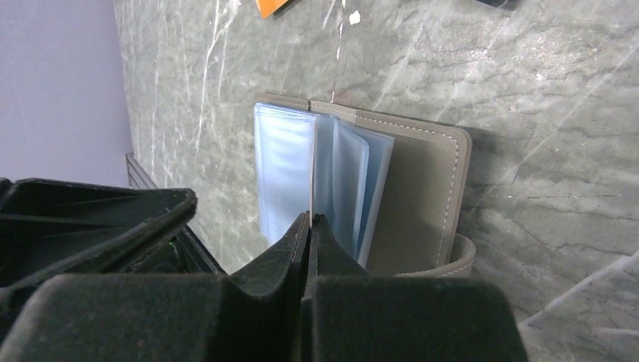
Tell me how far it is between the point at (153, 54) and the point at (363, 87). Measure in centimetres. Round it. Write numbers in words. Thirty-four centimetres.
Tell me the distance from the viewpoint to the point at (198, 69). Measure in centimetres. Round it. Write numbers in words. Thirty centimetres.
From the camera's point of view, which is nearer: the point at (500, 112) or the point at (153, 54)? The point at (500, 112).
How far from the camera would you say the point at (363, 87) is, in centimetres? Round it. Write numbers in words. Sixteen centimetres.
Need depth of the point at (539, 50) from the camera. Measure in centimetres. Round it. Write numbers in words. Ten centimetres.
